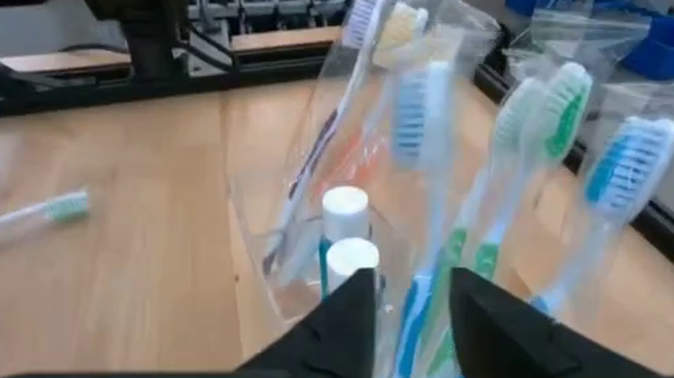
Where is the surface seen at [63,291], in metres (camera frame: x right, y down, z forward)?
(-0.181, 0.069, 0.295)

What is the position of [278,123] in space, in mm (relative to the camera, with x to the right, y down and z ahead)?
(-60, -68, 461)

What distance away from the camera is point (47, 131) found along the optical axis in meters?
0.464

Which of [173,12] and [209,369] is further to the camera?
[173,12]

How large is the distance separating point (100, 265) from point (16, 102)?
0.284m

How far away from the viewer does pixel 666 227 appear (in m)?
0.288

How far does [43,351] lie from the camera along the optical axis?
0.260 metres

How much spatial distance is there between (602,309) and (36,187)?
45.2cm

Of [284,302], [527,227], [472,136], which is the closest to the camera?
[284,302]

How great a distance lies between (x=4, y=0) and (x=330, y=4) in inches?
75.80

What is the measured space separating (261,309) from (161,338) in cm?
6.1

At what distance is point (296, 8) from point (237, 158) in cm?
174.0

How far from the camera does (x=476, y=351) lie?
8.2 centimetres

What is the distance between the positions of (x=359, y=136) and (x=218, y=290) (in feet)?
0.466

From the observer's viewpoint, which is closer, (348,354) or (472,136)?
(348,354)

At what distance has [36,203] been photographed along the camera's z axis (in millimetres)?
352

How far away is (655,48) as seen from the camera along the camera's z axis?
241.3 cm

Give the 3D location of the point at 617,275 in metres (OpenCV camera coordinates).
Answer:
(0.193, 0.060, 0.279)

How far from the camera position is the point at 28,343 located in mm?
264

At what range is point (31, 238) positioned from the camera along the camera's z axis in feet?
1.108

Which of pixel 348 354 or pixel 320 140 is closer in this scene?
pixel 348 354

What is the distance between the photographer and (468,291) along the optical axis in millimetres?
87

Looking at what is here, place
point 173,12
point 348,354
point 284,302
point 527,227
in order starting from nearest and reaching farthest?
point 348,354
point 284,302
point 527,227
point 173,12
